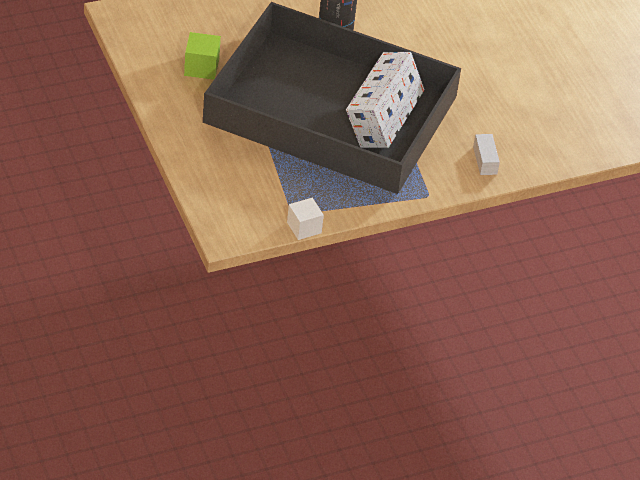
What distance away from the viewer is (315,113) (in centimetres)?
422.8

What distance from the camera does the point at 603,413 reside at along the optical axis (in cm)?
491.3

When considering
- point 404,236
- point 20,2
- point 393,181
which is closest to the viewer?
point 393,181

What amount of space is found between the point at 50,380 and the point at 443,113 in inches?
45.88

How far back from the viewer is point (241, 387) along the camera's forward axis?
16.012 feet

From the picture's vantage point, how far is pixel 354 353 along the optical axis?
497.5 cm

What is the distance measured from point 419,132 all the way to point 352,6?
1.131ft

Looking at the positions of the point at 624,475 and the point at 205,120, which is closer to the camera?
the point at 205,120

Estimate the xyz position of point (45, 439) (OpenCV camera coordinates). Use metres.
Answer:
(-0.585, 0.425, 4.738)

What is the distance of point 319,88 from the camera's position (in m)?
4.277

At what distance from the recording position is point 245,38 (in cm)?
425.1

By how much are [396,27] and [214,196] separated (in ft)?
1.998

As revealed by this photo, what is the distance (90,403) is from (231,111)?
96.0 centimetres

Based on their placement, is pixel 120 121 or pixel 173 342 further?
pixel 120 121

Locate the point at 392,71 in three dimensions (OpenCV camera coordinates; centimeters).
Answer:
(13.6, -31.6, 417.6)

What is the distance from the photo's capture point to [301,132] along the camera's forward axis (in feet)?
13.442

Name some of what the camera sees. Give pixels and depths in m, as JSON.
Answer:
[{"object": "cube", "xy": [305, 218], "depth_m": 3.973}]

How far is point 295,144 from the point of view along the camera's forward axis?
13.532ft
